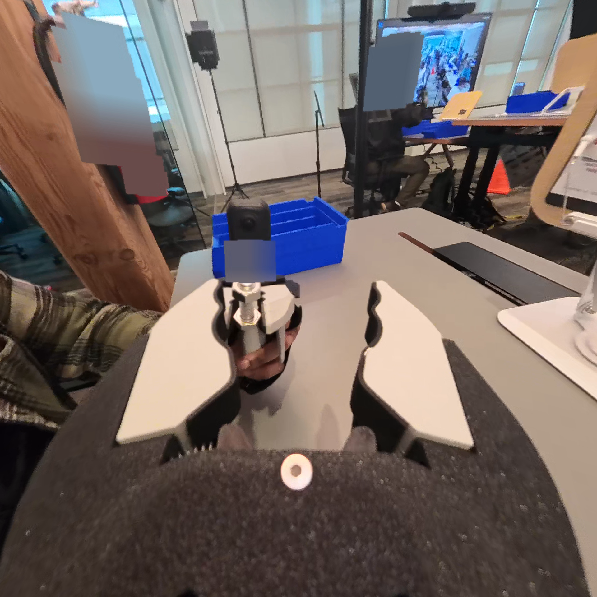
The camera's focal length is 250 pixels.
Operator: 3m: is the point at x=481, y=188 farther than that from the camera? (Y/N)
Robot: N.
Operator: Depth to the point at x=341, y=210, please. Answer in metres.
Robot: Approximately 3.16m.
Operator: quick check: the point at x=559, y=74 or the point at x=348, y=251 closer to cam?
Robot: The point at x=348, y=251.
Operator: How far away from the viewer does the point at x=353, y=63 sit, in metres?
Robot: Approximately 4.27m.
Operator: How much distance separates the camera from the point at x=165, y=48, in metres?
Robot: Approximately 3.39m.
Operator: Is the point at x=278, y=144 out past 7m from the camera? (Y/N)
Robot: N.
